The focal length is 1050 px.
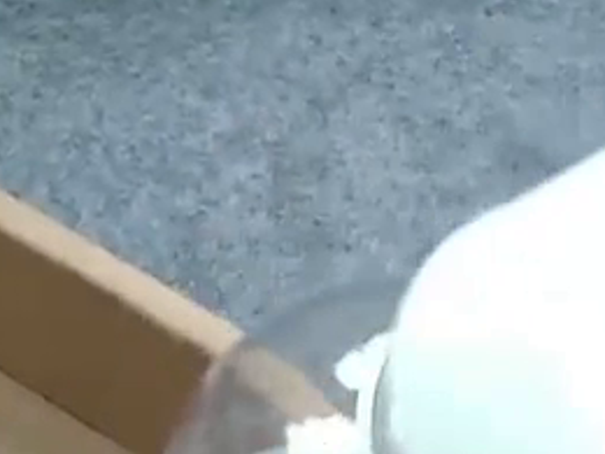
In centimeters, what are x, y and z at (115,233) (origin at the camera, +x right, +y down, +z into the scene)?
(-3.6, 0.1, 20.1)

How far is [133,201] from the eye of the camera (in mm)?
206

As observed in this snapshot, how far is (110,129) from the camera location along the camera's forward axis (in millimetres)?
216

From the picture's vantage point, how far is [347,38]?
0.787 ft

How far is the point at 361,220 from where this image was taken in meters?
0.21

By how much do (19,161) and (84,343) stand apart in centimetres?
6.5

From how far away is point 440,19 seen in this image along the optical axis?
0.25 m

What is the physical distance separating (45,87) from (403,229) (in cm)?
8.0

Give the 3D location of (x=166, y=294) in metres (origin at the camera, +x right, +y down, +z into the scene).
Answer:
(-0.019, 0.009, 0.144)

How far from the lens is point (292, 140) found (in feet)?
0.72

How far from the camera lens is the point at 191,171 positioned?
0.21 meters

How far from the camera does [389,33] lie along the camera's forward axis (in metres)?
0.24

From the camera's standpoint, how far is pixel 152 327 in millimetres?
143

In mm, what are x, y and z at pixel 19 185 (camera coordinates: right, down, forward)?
(-56, -8, 204)

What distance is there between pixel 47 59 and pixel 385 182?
0.08m

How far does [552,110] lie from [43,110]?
0.359 ft
